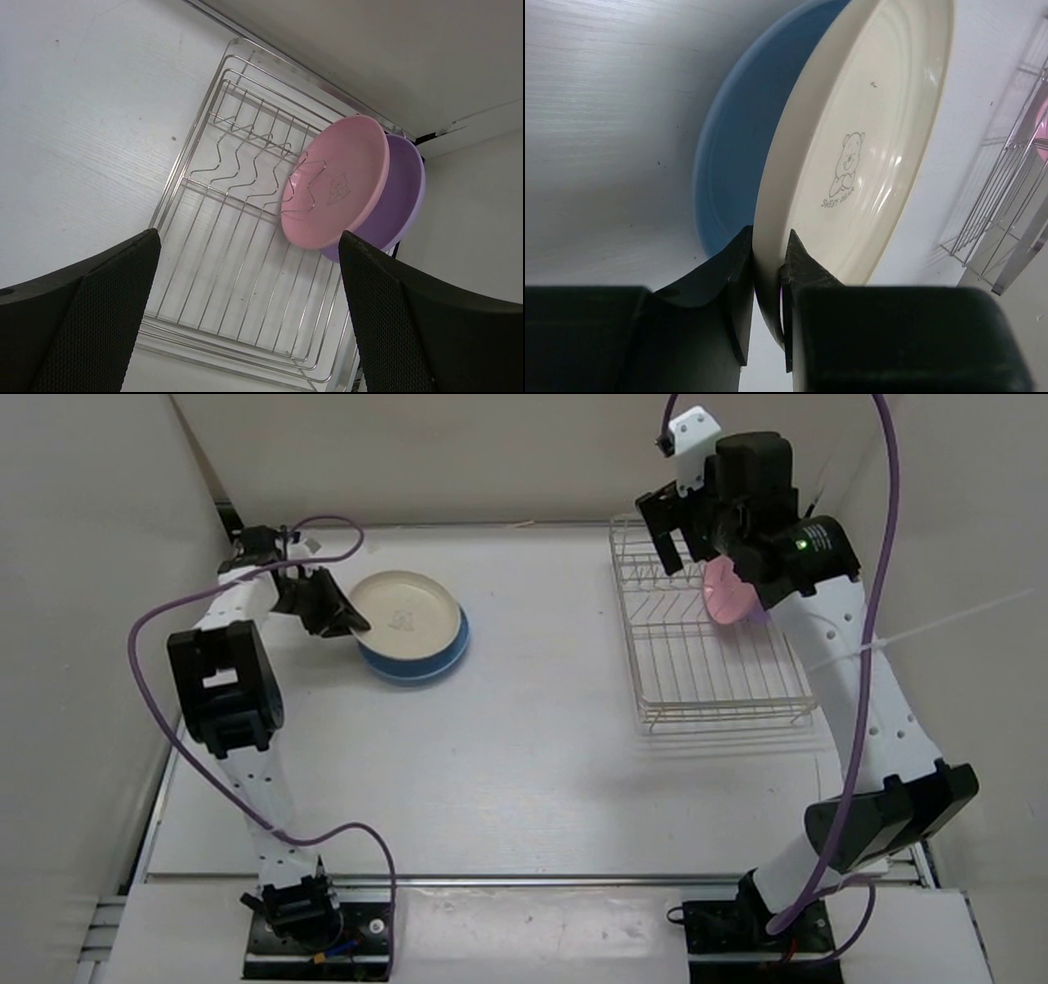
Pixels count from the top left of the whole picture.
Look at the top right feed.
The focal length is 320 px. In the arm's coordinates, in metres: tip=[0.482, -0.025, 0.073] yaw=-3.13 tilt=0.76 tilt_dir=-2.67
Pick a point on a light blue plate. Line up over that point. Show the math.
Light blue plate: pixel (737, 155)
Spot straight below the gripper: (708, 188)
Error right in the picture ≈ 0.021 m
Error up in the picture ≈ 0.015 m
Picture right, in the arm's axes = (cos(yaw), sin(yaw)) = (cos(-3.13), sin(-3.13)) = (-1.000, -0.012)
Picture up, in the arm's axes = (-sin(yaw), cos(yaw)) = (0.012, -1.000)
Move = error right × picture right + error up × picture up = 0.021 × (-1.000, -0.012) + 0.015 × (0.012, -1.000) = (-0.021, -0.015) m
New position = tip + move = (0.482, -0.025) + (-0.021, -0.015) = (0.461, -0.040) m
Length of the move = √((-0.021)² + (-0.015)²) = 0.026 m
Lined up before the move (within 0.02 m)? 0.026 ≥ 0.02, so no
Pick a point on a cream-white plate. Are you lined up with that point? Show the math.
Cream-white plate: pixel (868, 147)
Spot straight below the gripper: (708, 188)
Error right in the picture ≈ 0.097 m
Error up in the picture ≈ 0.010 m
Picture right, in the arm's axes = (cos(yaw), sin(yaw)) = (cos(-3.13), sin(-3.13)) = (-1.000, -0.012)
Picture up, in the arm's axes = (-sin(yaw), cos(yaw)) = (0.012, -1.000)
Move = error right × picture right + error up × picture up = 0.097 × (-1.000, -0.012) + 0.010 × (0.012, -1.000) = (-0.097, -0.011) m
New position = tip + move = (0.482, -0.025) + (-0.097, -0.011) = (0.385, -0.036) m
Length of the move = √((-0.097)² + (-0.011)²) = 0.098 m
Lined up (within 0.02 m)? 0.098 ≥ 0.02, so no
